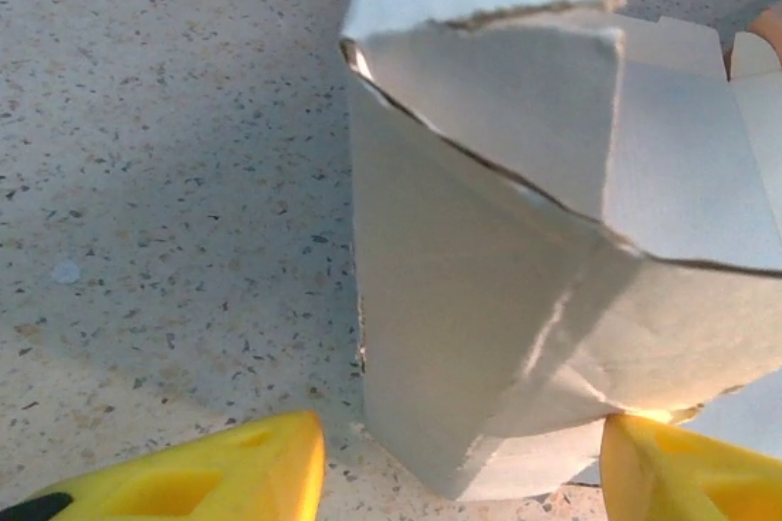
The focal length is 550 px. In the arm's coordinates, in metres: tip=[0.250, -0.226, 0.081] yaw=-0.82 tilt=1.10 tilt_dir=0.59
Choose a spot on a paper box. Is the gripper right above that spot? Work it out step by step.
Paper box: pixel (521, 321)
Where the gripper would land: (386, 509)
Offset right in the picture: about -0.002 m
Offset up in the picture: about 0.007 m
Picture right, in the arm's axes = (cos(yaw), sin(yaw)) = (cos(-0.82), sin(-0.82)) = (0.682, -0.731)
Picture up, in the arm's axes = (-sin(yaw), cos(yaw)) = (0.731, 0.682)
Move = offset right * picture right + offset up * picture up = -0.002 * (0.682, -0.731) + 0.007 * (0.731, 0.682) = (0.004, 0.006) m
New position = tip + move = (0.250, -0.226) + (0.004, 0.006) = (0.254, -0.220) m
Distance to move = sqrt(0.004^2 + 0.006^2) = 0.007 m
Lined up (within 0.02 m)? 0.007 < 0.02, so yes
